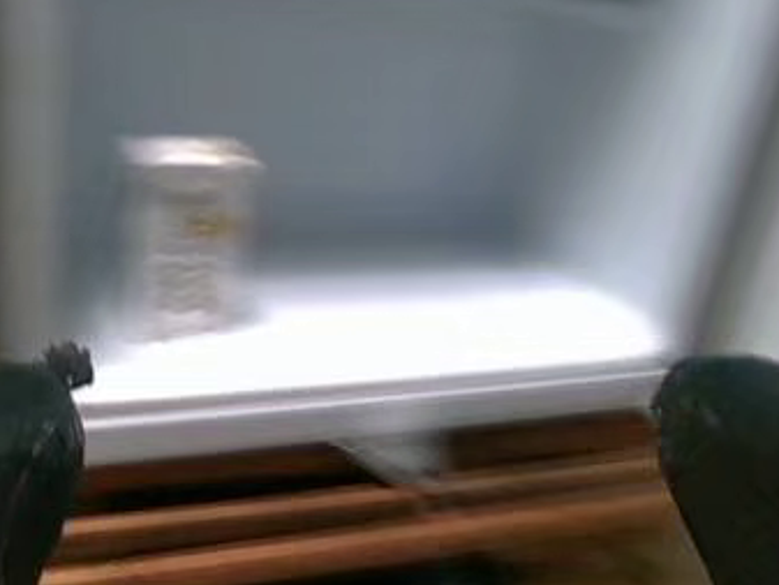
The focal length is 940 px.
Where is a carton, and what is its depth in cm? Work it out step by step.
Location: (188, 232)
Edges: (185, 333), (192, 137)
Size in pixels = sqrt((192 - 185)**2 + (333 - 137)**2) = 196 px
True size ~ 9.9 cm
Distance = focal length * true size / size in pixels = 940 * 9.9 / 196 = 47.5 cm
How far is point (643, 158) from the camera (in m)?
0.526
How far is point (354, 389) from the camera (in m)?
0.466
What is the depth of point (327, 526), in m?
0.440
